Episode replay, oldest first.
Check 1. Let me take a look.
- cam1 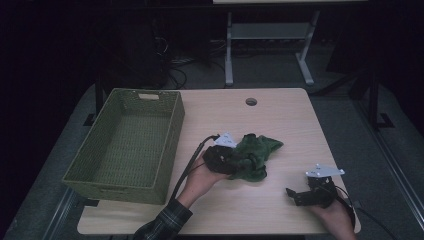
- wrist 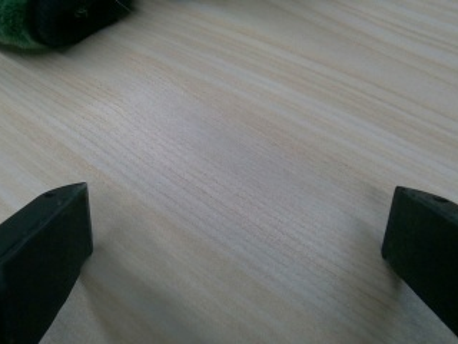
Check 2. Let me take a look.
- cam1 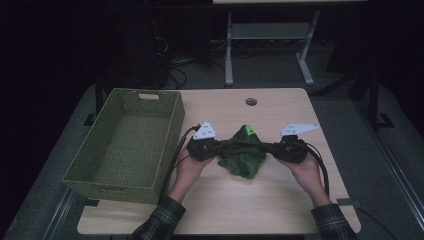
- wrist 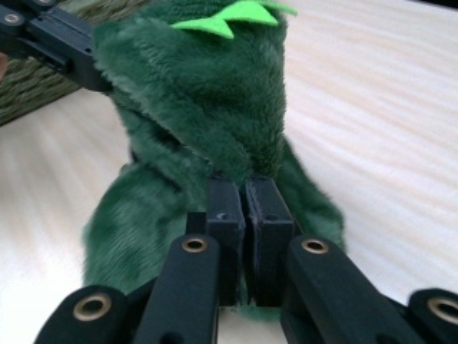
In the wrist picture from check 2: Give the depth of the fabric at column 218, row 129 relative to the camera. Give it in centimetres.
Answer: I'd say 9.7 cm.
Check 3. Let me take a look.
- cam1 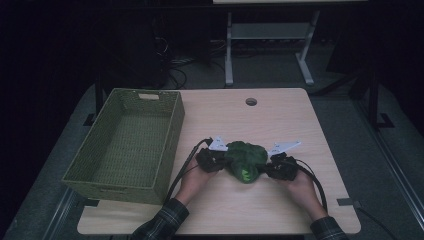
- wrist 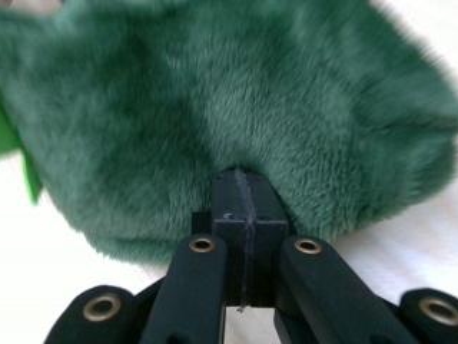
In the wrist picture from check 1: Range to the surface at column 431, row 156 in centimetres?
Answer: It's about 12.0 cm away.
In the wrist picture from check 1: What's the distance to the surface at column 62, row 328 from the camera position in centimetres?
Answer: 8.5 cm from the camera.
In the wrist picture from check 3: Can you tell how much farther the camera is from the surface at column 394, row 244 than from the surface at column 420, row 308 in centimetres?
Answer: Just about 6.5 cm.
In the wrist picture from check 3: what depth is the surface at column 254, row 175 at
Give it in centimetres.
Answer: Close to 9.5 cm.
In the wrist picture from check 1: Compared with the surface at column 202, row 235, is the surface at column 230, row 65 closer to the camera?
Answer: no
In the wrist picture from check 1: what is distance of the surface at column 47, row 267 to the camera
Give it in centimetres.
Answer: About 6.0 cm.
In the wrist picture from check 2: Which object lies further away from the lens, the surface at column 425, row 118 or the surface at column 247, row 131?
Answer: It's the surface at column 425, row 118.
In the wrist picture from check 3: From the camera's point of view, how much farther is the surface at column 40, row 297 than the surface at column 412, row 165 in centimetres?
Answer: By about 3.2 cm.
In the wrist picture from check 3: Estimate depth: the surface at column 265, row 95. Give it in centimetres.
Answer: The camera is 8.9 cm from the surface at column 265, row 95.
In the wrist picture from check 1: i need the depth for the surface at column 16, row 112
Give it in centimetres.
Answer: Roughly 11.7 cm from the viewpoint.
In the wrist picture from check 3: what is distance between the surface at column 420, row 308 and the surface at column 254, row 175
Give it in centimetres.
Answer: Roughly 5.2 cm in a straight line.
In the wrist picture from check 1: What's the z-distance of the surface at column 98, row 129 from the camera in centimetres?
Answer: I'd say 11.6 cm.
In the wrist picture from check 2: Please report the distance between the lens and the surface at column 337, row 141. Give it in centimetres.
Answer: 24.7 cm, roughly.
